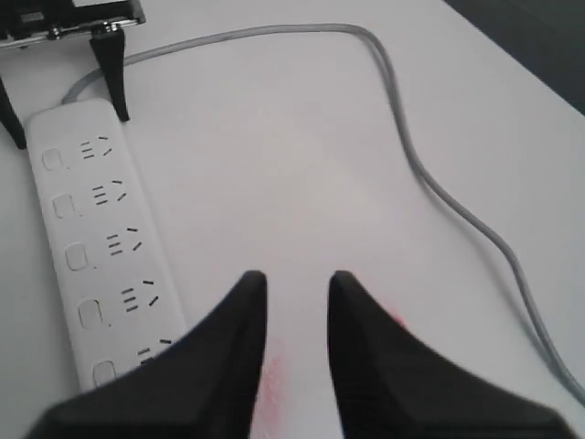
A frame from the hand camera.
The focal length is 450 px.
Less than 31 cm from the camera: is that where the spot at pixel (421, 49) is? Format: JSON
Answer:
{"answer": false}
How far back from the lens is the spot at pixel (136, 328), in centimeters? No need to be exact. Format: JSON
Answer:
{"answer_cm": 30}
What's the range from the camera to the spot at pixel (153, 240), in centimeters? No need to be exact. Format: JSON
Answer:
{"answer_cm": 33}
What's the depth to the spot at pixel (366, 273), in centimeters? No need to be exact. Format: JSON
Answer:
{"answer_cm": 36}
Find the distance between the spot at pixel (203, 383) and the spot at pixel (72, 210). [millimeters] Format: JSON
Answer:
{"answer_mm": 298}
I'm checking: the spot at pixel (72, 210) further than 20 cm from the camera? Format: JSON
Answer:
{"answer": true}
